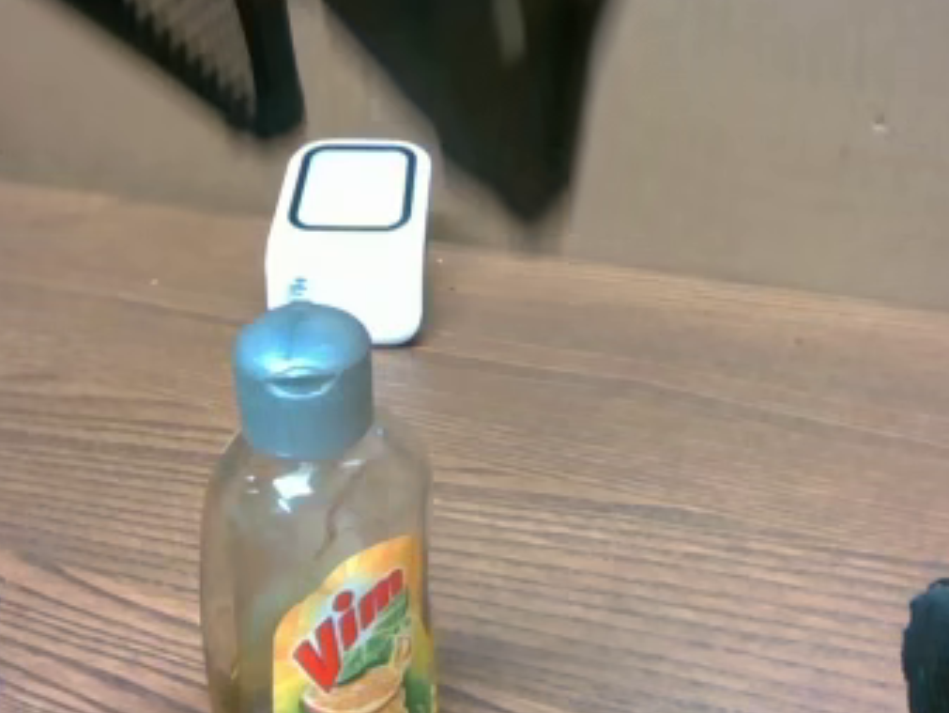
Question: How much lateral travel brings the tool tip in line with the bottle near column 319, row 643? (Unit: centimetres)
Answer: 3.7 centimetres to the left

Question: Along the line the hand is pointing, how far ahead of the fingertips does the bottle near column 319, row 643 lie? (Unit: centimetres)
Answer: 9.3 centimetres

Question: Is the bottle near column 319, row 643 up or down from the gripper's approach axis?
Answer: down

